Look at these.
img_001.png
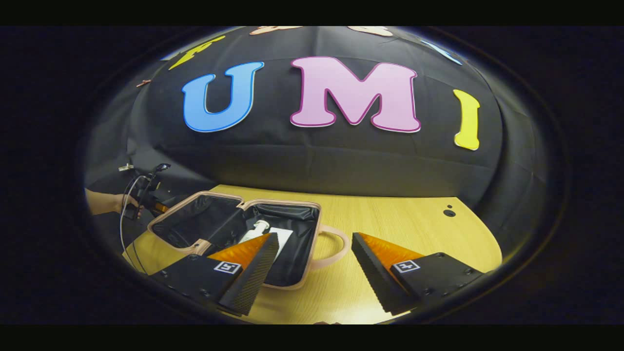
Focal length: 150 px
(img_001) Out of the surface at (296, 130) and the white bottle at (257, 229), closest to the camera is the white bottle at (257, 229).
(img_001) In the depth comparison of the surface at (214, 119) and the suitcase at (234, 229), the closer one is the suitcase at (234, 229).
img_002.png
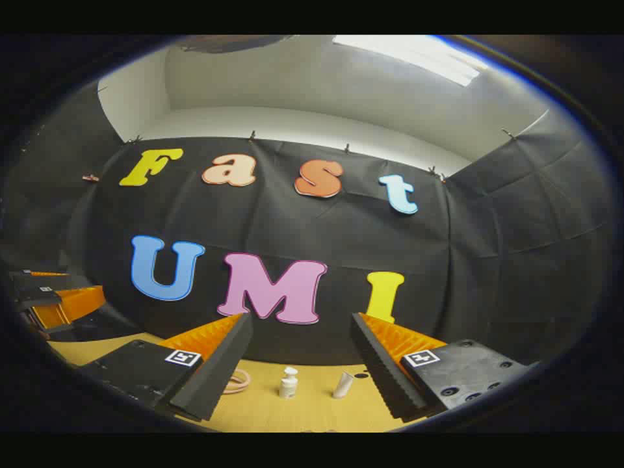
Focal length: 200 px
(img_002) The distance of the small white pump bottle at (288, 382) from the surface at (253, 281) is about 41.6 cm.
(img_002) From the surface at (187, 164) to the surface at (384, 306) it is 115.7 cm.
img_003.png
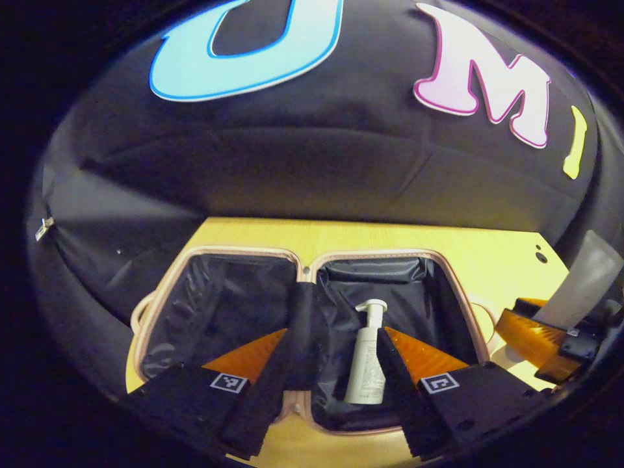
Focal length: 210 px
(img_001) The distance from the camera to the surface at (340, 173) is 49.1 cm.
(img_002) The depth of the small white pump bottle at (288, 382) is 37.8 cm.
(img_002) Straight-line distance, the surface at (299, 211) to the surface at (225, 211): 29.6 cm.
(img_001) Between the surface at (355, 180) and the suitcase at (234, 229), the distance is 42.1 cm.
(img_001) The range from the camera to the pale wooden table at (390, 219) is 42.0 cm.
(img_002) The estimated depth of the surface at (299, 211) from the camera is 78.0 cm.
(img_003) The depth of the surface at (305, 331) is 22.6 cm.
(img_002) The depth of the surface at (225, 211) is 73.0 cm.
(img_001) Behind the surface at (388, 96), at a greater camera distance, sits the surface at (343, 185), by 24.8 cm.
